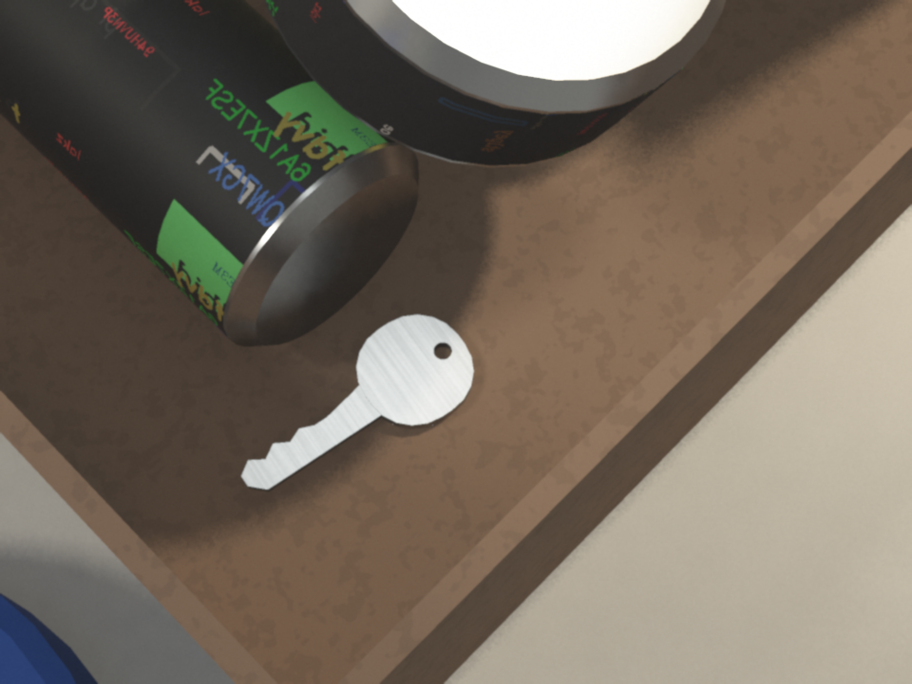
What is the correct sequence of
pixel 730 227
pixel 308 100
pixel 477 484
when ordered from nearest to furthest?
pixel 308 100
pixel 477 484
pixel 730 227

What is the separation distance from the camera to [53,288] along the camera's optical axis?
1.034 feet

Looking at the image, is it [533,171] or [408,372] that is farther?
[533,171]

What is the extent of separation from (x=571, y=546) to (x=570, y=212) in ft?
0.26

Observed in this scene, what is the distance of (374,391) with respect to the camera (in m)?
0.30

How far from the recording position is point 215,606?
0.29 meters

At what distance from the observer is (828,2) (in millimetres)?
342

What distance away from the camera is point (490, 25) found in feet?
0.77

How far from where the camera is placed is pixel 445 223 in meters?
0.32

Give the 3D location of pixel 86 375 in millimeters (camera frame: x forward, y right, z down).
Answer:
(308, -79, 7)

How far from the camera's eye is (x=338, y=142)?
27.1 cm

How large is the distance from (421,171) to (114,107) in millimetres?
77

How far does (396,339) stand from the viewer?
30.8 cm

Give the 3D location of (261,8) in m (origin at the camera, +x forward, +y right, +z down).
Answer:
(0.341, -0.046, -0.079)

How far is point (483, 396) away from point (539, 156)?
6.4 cm

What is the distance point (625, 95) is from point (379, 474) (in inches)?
3.93

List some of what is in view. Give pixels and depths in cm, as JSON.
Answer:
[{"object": "key", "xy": [382, 391], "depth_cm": 30.4}]

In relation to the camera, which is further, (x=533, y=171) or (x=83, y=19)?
(x=533, y=171)
